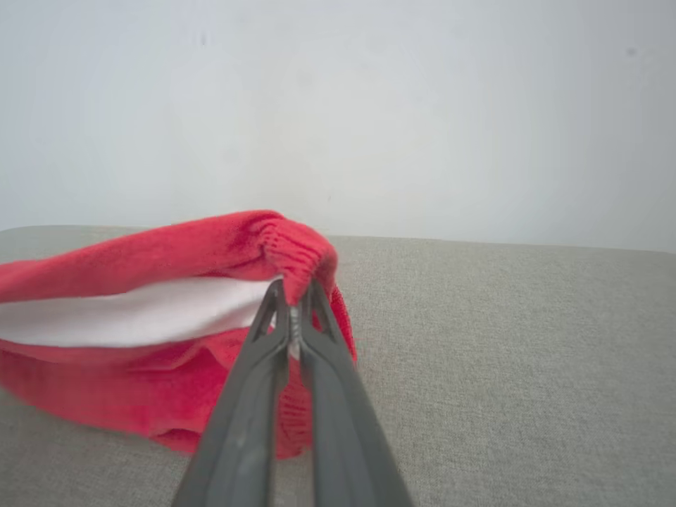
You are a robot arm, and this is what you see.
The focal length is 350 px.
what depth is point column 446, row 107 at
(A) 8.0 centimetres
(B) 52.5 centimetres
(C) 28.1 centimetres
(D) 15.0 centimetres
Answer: B
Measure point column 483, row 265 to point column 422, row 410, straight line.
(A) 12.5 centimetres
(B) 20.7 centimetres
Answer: B
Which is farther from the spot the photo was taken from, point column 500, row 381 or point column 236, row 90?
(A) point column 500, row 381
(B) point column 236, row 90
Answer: B
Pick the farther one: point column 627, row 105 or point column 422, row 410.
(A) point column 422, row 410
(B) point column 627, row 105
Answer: B
